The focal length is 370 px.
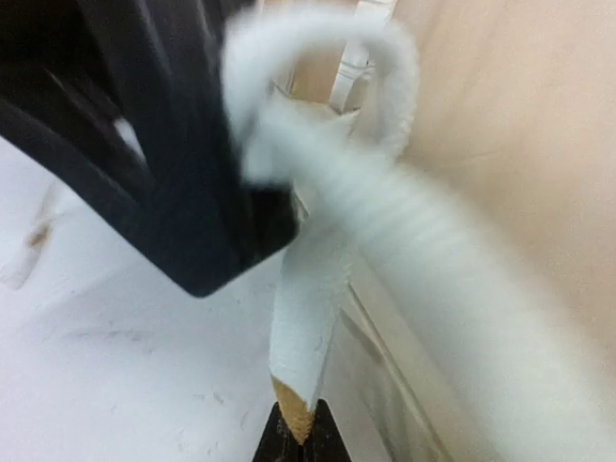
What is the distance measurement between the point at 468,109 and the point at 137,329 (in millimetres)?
178

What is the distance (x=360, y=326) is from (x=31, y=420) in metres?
0.14

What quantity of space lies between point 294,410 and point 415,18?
91mm

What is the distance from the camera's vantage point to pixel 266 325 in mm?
198

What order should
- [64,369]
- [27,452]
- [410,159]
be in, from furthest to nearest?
[64,369]
[27,452]
[410,159]

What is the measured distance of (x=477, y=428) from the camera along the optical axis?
0.05 m

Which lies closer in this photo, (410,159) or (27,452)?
(410,159)

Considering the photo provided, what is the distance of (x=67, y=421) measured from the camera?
0.12 metres

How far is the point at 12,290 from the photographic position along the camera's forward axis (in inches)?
6.30

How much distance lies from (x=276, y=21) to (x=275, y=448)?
78 millimetres

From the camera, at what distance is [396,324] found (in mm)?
69

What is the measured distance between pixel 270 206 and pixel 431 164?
0.03 m

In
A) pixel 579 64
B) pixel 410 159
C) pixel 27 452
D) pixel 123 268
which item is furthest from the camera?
pixel 123 268

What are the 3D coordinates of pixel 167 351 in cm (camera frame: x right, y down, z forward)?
(-6.9, 5.9, 16.6)

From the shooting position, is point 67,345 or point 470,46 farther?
point 67,345

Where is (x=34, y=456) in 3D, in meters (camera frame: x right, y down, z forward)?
(-0.109, 0.091, 0.100)

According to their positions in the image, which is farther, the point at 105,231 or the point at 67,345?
the point at 105,231

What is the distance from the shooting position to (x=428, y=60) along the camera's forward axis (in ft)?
0.20

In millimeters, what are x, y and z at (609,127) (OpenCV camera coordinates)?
(37, -13, 33)

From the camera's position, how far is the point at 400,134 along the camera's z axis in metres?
0.07

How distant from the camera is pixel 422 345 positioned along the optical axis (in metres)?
0.06

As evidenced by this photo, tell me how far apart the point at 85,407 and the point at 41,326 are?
5.4cm

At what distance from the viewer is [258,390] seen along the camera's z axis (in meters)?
0.16
